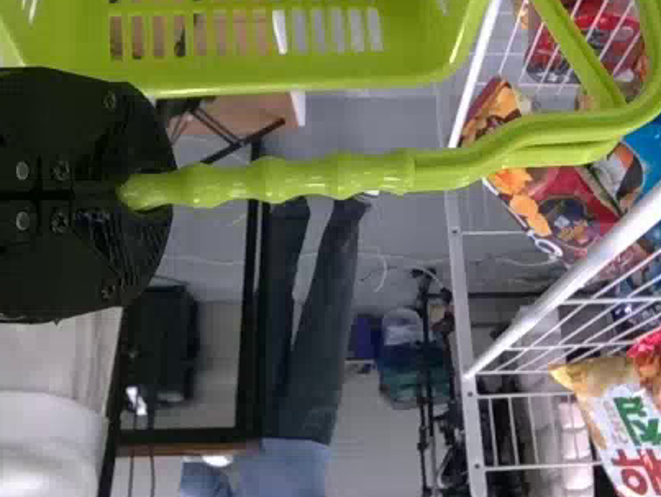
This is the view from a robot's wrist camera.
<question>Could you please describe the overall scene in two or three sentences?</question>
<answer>A black gripper at the left edge is at one end of a bright green handle, with part of a green plastic basket at the top. On the right, colourful snack bags sit in white wire racks. A person in dark trousers and a light blue top appears in the background, and the view is turned so that the person looks upside down.</answer>
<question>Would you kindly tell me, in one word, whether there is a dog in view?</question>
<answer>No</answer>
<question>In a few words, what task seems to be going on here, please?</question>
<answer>Handling a shopping basket by its handle.</answer>
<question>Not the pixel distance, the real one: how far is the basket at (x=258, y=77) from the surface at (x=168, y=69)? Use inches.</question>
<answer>2.0 inches</answer>
